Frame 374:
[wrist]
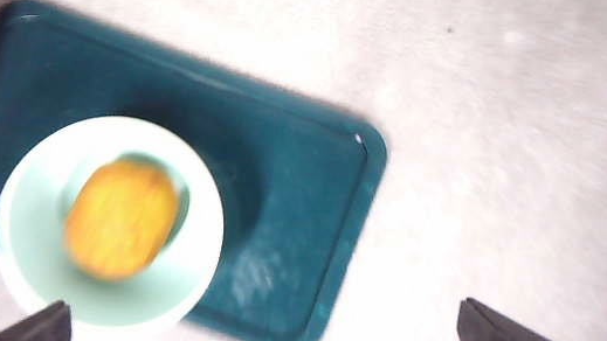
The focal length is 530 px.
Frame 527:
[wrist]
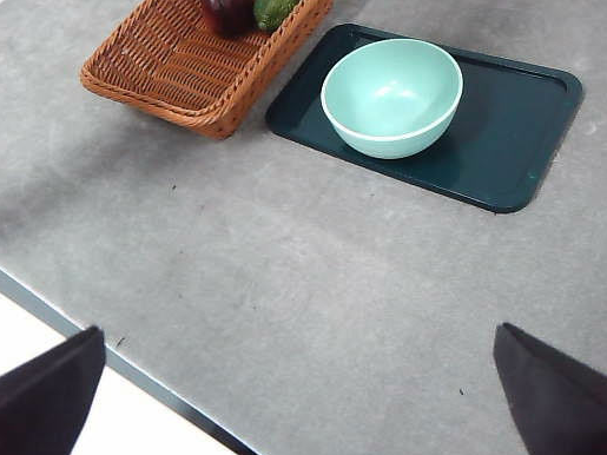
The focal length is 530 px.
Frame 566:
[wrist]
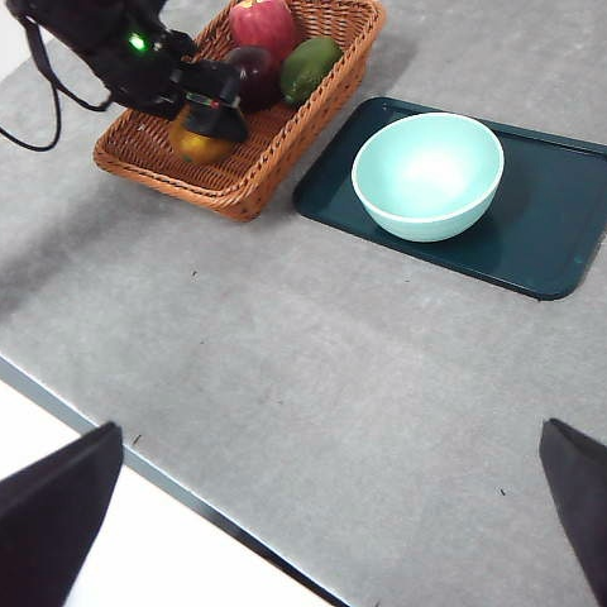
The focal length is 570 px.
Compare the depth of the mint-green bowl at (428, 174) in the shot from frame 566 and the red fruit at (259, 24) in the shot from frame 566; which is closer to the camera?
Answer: The mint-green bowl.
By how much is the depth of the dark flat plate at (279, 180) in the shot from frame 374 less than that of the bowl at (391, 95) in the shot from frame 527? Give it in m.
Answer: 0.169 m.
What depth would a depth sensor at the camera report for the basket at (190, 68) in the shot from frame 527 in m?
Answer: Approximately 0.601 m.
